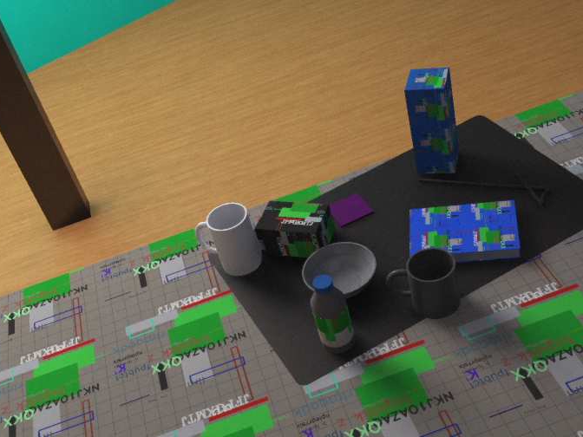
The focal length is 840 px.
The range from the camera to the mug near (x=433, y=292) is 4.3 feet.
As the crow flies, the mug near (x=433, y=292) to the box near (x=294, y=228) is 1.0 feet.
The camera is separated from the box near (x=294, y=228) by 4.9 feet.
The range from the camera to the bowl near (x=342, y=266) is 4.9 feet.
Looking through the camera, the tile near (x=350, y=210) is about 5.3 feet away.
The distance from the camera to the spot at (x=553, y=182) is 5.1 feet.
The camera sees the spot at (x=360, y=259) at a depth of 4.8 feet.
